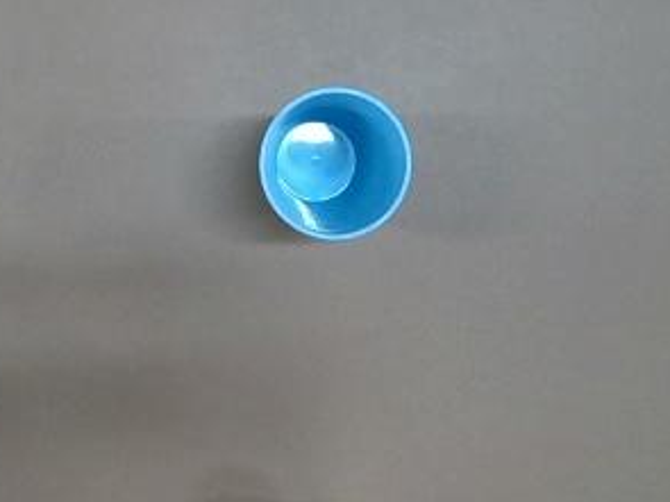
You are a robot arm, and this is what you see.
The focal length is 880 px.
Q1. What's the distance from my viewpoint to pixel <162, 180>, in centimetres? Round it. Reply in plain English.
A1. Its depth is about 57 cm.

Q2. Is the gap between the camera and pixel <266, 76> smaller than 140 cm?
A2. Yep

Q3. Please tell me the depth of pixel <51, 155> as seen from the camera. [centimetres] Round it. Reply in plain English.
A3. Close to 56 cm.

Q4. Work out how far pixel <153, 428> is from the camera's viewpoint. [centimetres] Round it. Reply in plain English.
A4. It's 59 cm away.

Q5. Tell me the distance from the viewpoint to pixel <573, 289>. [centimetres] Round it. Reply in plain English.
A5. 62 cm.

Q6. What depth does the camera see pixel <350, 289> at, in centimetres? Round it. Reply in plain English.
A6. Somewhere near 60 cm.

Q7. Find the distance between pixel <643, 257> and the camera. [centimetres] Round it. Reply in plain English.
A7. Depth: 62 cm.

